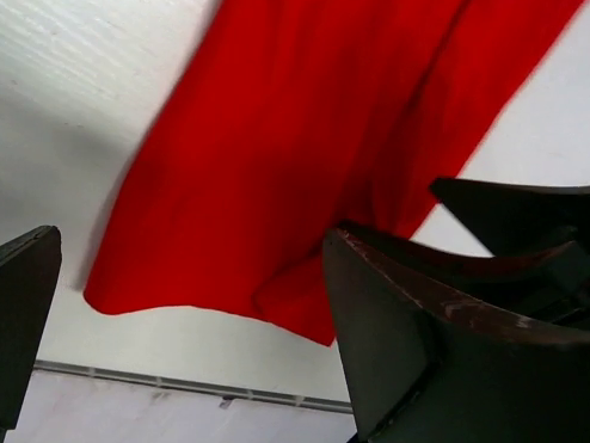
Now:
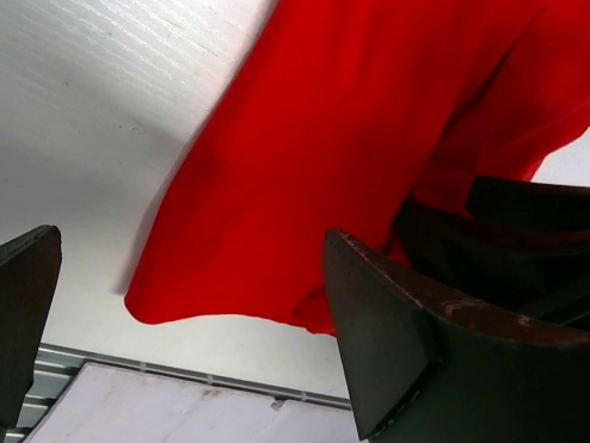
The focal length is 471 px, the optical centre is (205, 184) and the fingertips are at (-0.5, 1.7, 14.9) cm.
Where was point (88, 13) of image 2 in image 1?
[35, 14]
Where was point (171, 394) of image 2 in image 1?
[121, 400]
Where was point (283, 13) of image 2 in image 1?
[224, 18]
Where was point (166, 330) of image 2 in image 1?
[115, 330]
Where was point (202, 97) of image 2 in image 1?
[143, 96]
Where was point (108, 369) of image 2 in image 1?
[56, 376]
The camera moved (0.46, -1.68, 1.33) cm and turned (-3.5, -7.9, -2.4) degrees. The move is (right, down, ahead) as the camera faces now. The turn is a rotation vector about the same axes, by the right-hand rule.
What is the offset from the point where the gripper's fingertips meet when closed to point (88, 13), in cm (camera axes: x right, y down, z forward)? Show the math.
Same point in image 1: (35, 14)
Lens distortion: small
With the camera's turn undone = (35, 14) rotated by (3.5, 7.9, 2.4) degrees = (110, -18)
Parallax in y = -18 - 13 = -31 px
Pixels from centre = -18 - 184 = -202 px
Depth = (focal length × move down - pixels from centre × move ahead) / parallax = (471 × (-1.68) - (-202) × 1.33) / (-31) = (-791.28 - (-268.66)) / (-31) = -522.62 / (-31) = 16.9 cm
Right of the camera = (x - centre x) × depth / focal length = (88 - 205) × 16.9 / 471 = -4.2 cm
Down from the camera = (y - centre y) × depth / focal length = (13 - 184) × 16.9 / 471 = -6.1 cm
From the fingertips = (right, down, depth) - fingertips = (-4.2, -6.1, 16.9) - (-0.5, 1.7, 14.9) = (-3.7, -7.8, 2.0) cm
Between the fingers? no
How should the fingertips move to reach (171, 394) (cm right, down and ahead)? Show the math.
Same point in image 1: (121, 400)
Lens distortion: small
With the camera's turn undone = (121, 400) rotated by (3.5, 7.9, 2.4) degrees = (180, 361)
Parallax in y = 361 - 394 = -33 px
Pixels from centre = 361 - 184 = 177 px
Depth = (focal length × move down - pixels from centre × move ahead) / parallax = (471 × (-1.68) - 177 × 1.33) / (-33) = (-791.28 - 235.41) / (-33) = -1026.69 / (-33) = 31.1 cm
Right of the camera = (x - centre x) × depth / focal length = (171 - 205) × 31.1 / 471 = -2.2 cm
Down from the camera = (y - centre y) × depth / focal length = (394 - 184) × 31.1 / 471 = 13.9 cm
From the fingertips = (right, down, depth) - fingertips = (-2.2, 13.9, 31.1) - (-0.5, 1.7, 14.9) = (-1.7, 12.2, 16.2) cm
Between the fingers? no
